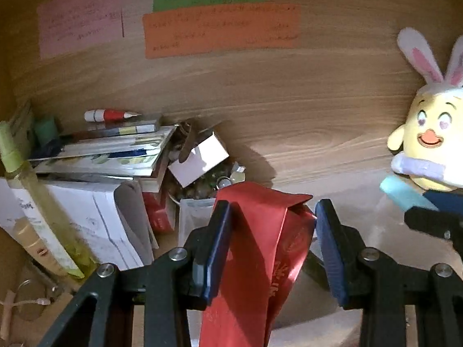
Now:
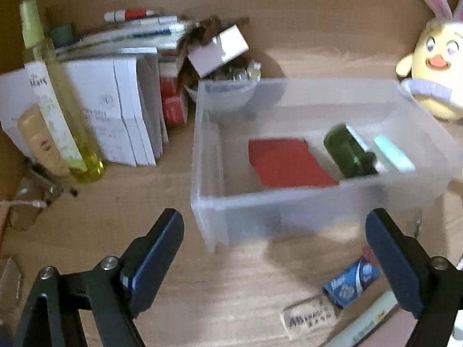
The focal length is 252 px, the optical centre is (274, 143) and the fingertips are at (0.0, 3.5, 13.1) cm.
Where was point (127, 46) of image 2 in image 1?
[105, 168]
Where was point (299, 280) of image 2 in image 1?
out of view
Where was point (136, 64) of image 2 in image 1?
[113, 195]
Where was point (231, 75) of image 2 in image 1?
[215, 182]
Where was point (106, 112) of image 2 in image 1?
[94, 231]
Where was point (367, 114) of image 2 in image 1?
[356, 207]
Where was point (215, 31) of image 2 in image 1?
[193, 142]
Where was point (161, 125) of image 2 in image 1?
[150, 236]
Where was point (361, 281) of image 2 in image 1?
out of view
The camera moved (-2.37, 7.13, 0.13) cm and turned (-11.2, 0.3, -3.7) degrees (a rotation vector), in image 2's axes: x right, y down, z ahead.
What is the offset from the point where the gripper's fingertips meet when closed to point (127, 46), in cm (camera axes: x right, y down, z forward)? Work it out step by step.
In image 1: (105, 168)
Lens distortion: too large to triangulate
Estimated depth ≈ 20.6 cm
Right of the camera ≈ -14.7 cm
Down from the camera ≈ -9.7 cm
Offset = (right, down, depth) − fingertips = (-14.7, -9.7, 20.6) − (0.0, 3.5, 13.1) = (-14.7, -13.2, 7.5) cm
Between the fingers? no
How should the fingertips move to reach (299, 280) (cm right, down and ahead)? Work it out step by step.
In image 1: out of view, so can't triangulate
Estimated depth ≈ 18.6 cm
Right of the camera ≈ 2.1 cm
Down from the camera ≈ 11.4 cm
Offset = (right, down, depth) − fingertips = (2.1, 11.4, 18.6) − (0.0, 3.5, 13.1) = (2.1, 7.9, 5.5) cm
Between the fingers? no
